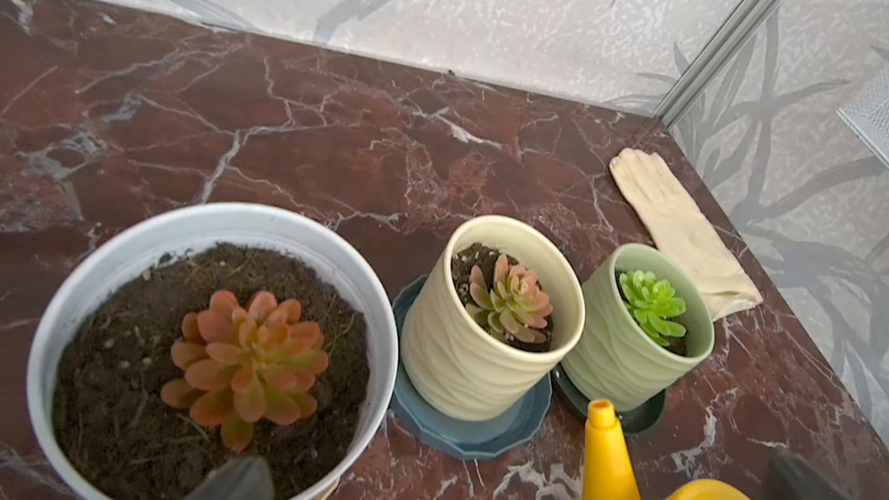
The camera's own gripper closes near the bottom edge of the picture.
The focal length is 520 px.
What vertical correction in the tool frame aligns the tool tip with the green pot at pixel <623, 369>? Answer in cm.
down 19.9 centimeters

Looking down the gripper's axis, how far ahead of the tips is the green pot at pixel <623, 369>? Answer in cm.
22.8 centimeters

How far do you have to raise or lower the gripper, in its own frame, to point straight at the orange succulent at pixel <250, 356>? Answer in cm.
down 6.6 centimeters

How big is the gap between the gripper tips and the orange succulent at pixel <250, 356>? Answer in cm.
16.2 centimeters

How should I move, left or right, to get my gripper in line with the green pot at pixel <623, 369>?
right

